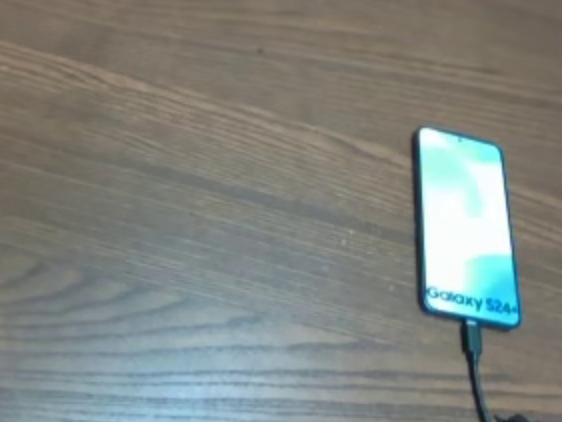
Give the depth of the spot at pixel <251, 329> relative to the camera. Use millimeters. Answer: About 417 millimeters
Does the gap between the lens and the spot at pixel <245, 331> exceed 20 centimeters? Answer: Yes
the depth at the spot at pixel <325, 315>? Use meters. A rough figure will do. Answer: About 0.44 meters
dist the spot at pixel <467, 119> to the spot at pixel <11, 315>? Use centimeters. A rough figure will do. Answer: About 40 centimeters
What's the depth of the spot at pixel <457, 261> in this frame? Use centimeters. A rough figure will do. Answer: About 49 centimeters
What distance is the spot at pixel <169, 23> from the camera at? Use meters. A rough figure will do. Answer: About 0.51 meters
